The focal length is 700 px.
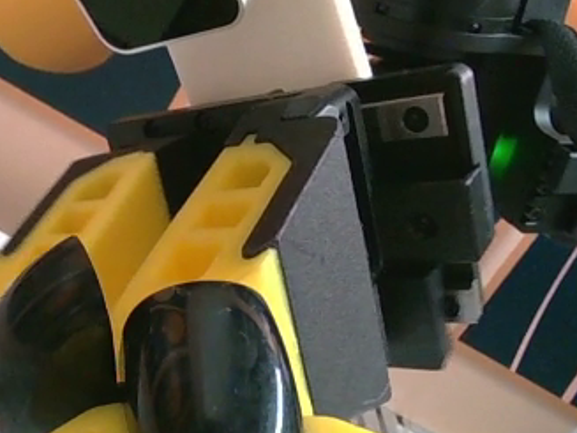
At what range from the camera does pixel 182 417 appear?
7.2cm

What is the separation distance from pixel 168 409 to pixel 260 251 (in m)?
0.041

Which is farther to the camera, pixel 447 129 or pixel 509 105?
pixel 509 105

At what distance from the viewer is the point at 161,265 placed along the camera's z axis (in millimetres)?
118

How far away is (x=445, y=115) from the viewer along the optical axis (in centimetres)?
15.7

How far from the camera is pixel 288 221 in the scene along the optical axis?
0.116 meters

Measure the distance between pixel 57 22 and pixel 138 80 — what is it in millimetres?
97

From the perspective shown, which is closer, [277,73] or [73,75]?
[277,73]

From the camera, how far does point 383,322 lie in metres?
0.168

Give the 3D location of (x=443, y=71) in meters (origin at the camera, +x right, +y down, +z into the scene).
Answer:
(0.034, -0.032, 0.156)

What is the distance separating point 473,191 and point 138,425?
102mm

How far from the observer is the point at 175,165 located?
16.1cm

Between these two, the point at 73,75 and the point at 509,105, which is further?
the point at 73,75

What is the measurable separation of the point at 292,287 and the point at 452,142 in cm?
6.2

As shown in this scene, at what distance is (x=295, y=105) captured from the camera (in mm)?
149

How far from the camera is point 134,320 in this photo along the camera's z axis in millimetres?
89

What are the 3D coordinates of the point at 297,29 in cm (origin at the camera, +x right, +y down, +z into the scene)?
(0.2, -4.5, 16.6)

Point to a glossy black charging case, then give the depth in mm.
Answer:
(203, 426), 71 mm
